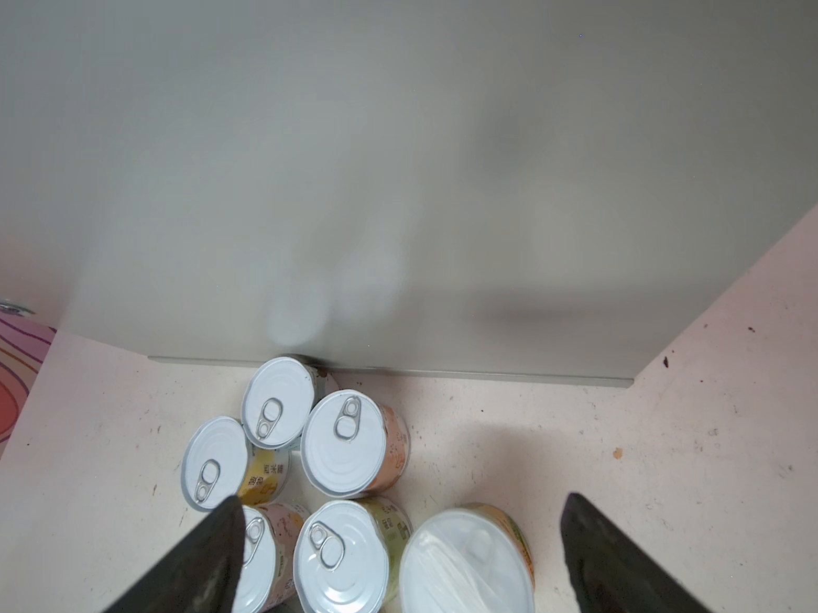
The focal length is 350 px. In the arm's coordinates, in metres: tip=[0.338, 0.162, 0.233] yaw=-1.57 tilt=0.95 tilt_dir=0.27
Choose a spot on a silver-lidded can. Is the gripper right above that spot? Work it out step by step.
Silver-lidded can: pixel (286, 387)
Spot straight below the gripper: (489, 496)
Offset right in the image ≈ -0.160 m
Offset up in the image ≈ 0.083 m
Image right, in the arm's axes = (cos(yaw), sin(yaw)) = (cos(-1.57), sin(-1.57)) = (0.001, -1.000)
Image up, in the arm's axes = (-sin(yaw), cos(yaw)) = (1.000, 0.001)
Move = offset right * image right + offset up * image up = -0.160 * (0.001, -1.000) + 0.083 * (1.000, 0.001) = (0.083, 0.160) m
Goal = tip + move = (0.338, 0.162) + (0.083, 0.160) = (0.421, 0.322) m
Length of the move = sqrt(0.083^2 + 0.160^2) = 0.180 m
Lined up (within 0.02 m)? 0.180 >= 0.02, so no
